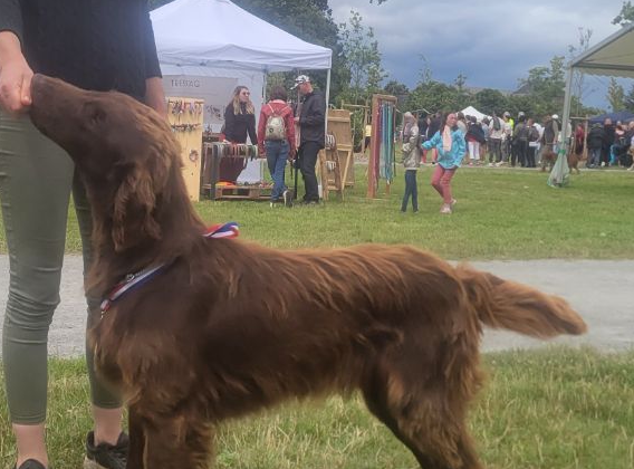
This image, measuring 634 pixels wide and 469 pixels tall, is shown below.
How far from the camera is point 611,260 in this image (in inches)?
401

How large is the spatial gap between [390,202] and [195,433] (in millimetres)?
13836

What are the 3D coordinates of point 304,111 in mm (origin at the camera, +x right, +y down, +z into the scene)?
(-222, -2062, 15608)

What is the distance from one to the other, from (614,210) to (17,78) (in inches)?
611

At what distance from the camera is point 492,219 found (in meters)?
14.0

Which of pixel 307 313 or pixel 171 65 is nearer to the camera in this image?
pixel 307 313

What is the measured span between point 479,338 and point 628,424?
184 centimetres

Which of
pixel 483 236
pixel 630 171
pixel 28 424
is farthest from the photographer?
pixel 630 171

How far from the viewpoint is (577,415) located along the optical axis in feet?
15.2

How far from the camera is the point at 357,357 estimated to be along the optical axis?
2.91m

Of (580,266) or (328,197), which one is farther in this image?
(328,197)

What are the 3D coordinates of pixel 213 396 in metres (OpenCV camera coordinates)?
(-0.31, 0.49, 2.74)

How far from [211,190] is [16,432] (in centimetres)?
1213

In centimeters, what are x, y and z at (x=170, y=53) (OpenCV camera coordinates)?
(-259, -319, 1630)

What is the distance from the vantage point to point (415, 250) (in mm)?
3054

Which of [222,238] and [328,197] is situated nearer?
[222,238]

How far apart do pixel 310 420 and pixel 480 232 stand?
801 cm

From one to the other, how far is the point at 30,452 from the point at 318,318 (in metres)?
1.26

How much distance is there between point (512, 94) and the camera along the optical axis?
75.5 meters

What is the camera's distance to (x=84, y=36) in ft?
10.5

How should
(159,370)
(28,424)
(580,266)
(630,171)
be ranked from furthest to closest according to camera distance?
(630,171) > (580,266) > (28,424) > (159,370)

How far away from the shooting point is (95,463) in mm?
3643

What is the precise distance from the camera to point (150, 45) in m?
3.47
